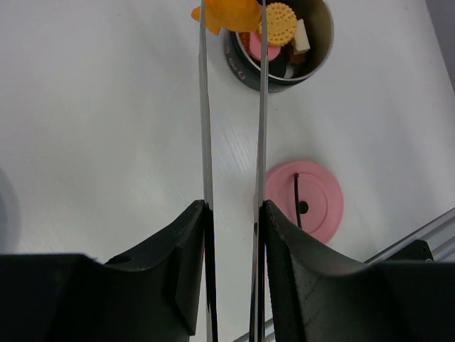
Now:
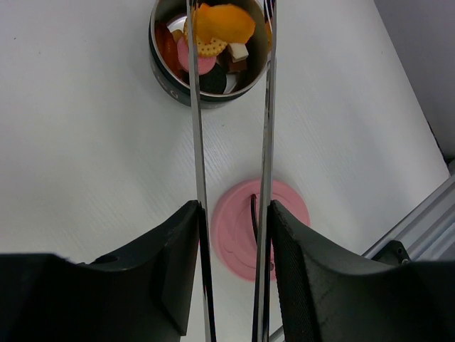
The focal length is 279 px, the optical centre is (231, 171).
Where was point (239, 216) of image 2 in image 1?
[281, 190]
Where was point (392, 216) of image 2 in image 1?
[420, 217]
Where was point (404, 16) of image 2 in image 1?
out of view
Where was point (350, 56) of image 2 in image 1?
[399, 62]
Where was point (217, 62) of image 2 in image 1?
[280, 52]
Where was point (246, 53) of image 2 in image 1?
[307, 47]
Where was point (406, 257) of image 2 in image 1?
[429, 257]
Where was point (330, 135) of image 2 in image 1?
[371, 132]
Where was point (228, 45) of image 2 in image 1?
[293, 38]
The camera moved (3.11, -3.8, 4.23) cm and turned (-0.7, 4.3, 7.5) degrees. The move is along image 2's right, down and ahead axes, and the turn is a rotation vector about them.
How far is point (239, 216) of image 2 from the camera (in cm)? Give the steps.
Same point in image 1: (281, 190)
Lens distortion: small
Without the rotation = (281, 190) rotated by (0.7, -4.3, -7.5) degrees = (261, 181)
Disparity in y = 181 - 216 = -35 px
Pixels from centre = 181 - 171 = 10 px
Depth = (focal length * move down - pixels from centre * move ahead) / disparity = (279 * (-3.8) - 10 * 4.23) / (-35) = (-1060.2 - 42.3) / (-35) = -1102.5 / (-35) = 31.5 cm
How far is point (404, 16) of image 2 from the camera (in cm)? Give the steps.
Same point in image 1: out of view, so can't triangulate
Estimated depth ~ 41.4 cm
